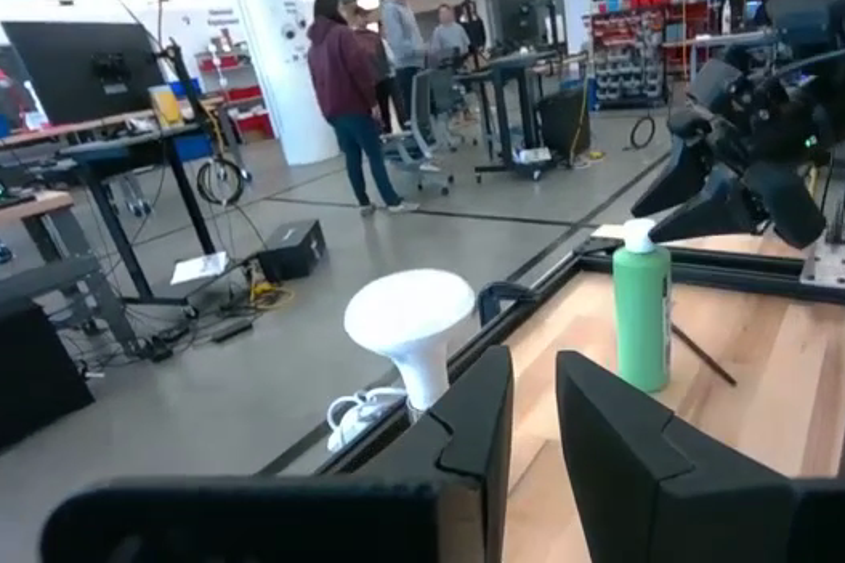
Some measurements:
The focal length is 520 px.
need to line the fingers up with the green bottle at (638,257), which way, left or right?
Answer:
right
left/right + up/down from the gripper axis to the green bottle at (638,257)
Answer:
right: 4.7 inches / down: 3.1 inches
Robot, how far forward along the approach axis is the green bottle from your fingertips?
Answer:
about 12.9 inches
